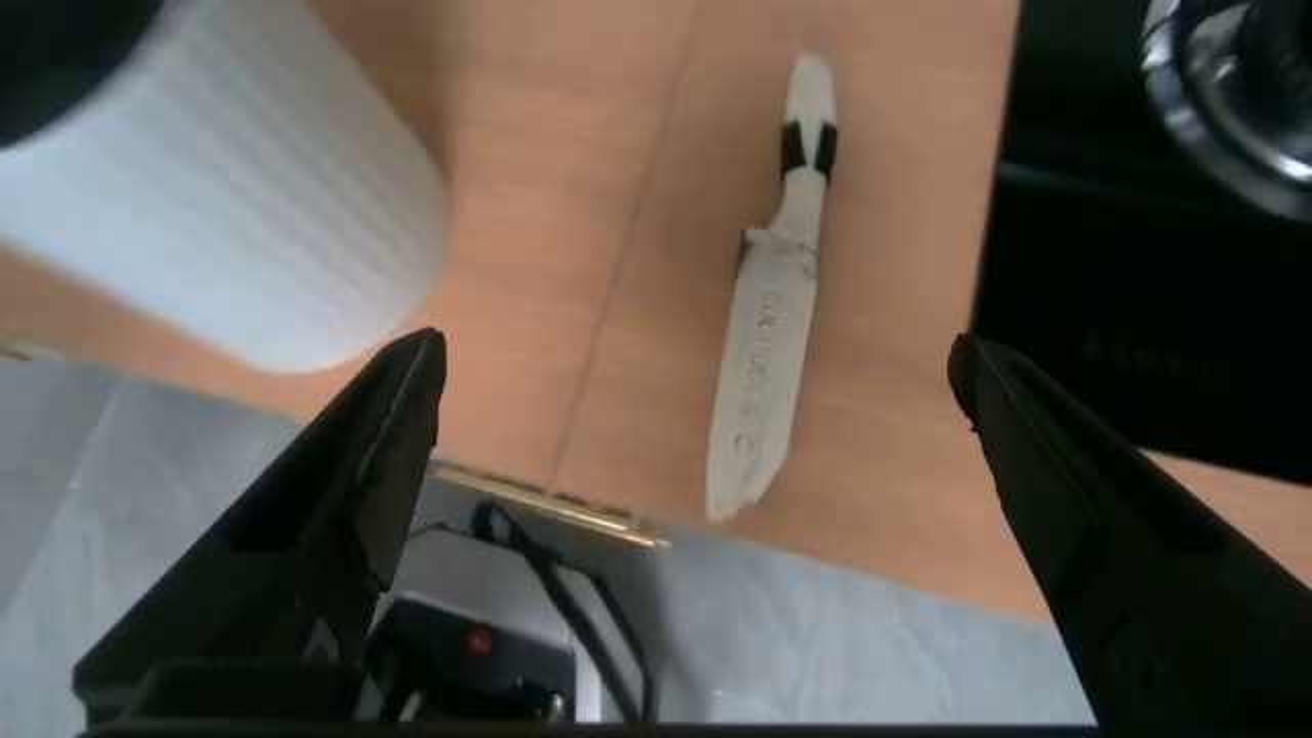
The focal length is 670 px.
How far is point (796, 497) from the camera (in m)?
0.342
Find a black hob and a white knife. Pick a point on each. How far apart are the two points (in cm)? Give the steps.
Black hob: pixel (1144, 279), depth ≈ 35.5 cm
White knife: pixel (775, 257), depth ≈ 36.6 cm
Offset across the image ≈ 19.5 cm
Depth offset = 36.6 - 35.5 = 1.1 cm
Total distance = √(offset across the image² + depth offset²) = √(19.5² + 1.1²) = 19.5 cm
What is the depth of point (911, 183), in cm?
38.6
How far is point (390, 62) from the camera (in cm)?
44.9
